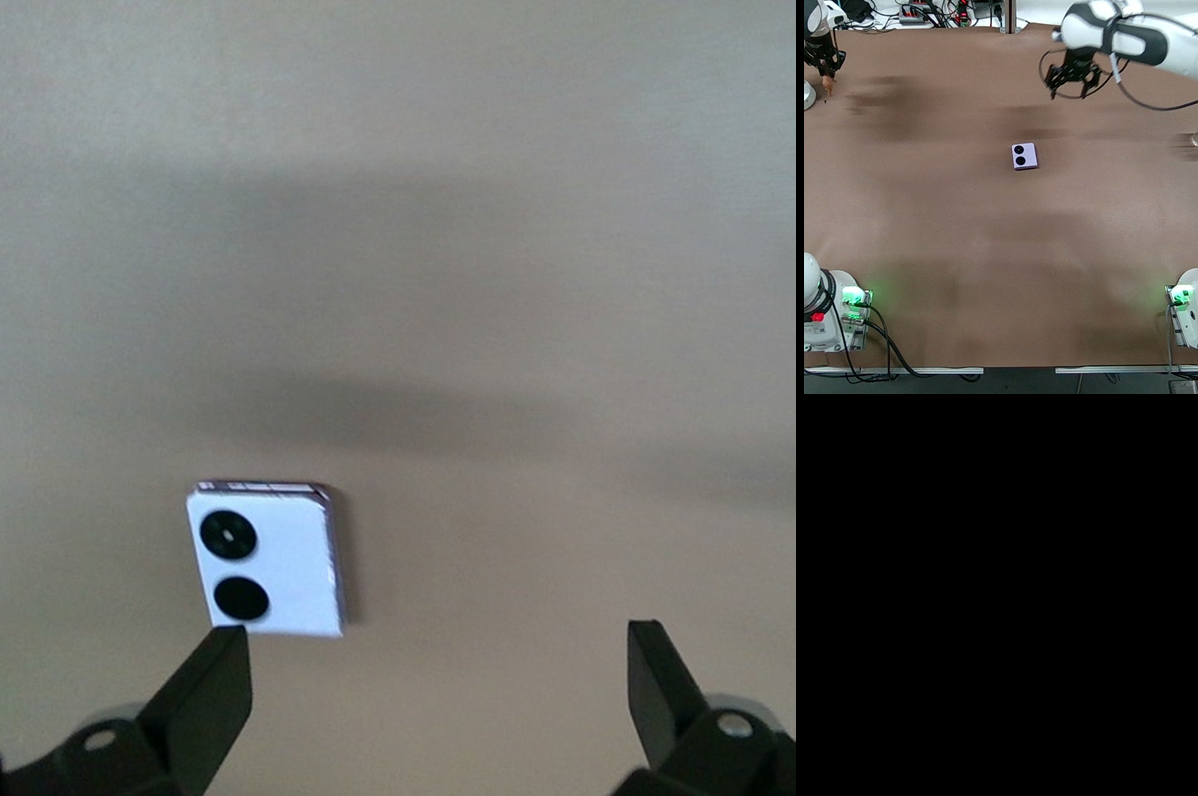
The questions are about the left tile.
Q: how far sideways is the phone at pixel column 268, row 559 from the tool tip
A: 9.6 cm left.
Q: how far do I still have to push forward to be even with the phone at pixel column 268, row 559
A: Roughly 16.0 cm.
